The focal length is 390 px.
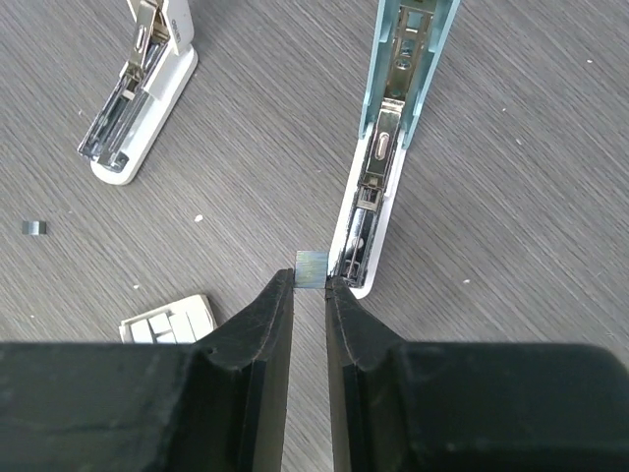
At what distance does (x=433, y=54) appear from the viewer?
0.520 ft

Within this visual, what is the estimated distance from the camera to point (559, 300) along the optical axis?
0.23 metres

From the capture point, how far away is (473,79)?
9.34 inches

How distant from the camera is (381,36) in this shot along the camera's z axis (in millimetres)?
160

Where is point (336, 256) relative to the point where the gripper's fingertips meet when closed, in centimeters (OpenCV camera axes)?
(1.5, -0.6, 8.2)

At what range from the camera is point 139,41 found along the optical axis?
0.22 metres

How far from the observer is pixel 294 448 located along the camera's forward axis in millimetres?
238

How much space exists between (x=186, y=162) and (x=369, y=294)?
5.76 inches

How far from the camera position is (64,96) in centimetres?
26.5

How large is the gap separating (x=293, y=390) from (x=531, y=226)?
176mm

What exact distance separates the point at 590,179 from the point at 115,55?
0.32m

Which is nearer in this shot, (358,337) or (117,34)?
(358,337)

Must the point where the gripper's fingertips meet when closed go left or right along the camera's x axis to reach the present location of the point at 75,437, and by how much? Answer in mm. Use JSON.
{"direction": "left", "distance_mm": 16}

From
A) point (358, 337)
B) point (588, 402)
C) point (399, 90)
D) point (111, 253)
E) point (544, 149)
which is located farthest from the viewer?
point (111, 253)

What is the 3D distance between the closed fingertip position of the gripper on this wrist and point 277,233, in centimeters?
10.0

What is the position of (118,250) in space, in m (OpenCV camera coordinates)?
(-0.132, 0.010, 0.256)

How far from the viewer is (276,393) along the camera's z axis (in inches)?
3.39

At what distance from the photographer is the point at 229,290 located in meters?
0.25

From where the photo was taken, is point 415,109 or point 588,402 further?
point 415,109

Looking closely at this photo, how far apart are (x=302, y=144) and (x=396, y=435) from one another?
222mm

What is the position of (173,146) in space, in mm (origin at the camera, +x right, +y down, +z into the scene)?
(-95, -60, 255)

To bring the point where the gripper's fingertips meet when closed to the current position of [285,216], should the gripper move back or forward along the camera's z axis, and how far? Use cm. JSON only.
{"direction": "forward", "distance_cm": 9.6}

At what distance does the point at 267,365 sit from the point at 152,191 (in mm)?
218

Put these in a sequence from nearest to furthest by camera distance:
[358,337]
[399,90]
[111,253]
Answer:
[358,337]
[399,90]
[111,253]

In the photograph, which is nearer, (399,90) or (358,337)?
(358,337)

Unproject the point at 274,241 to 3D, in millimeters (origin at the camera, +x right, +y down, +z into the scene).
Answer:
(-26, 4, 245)

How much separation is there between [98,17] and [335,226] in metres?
0.22
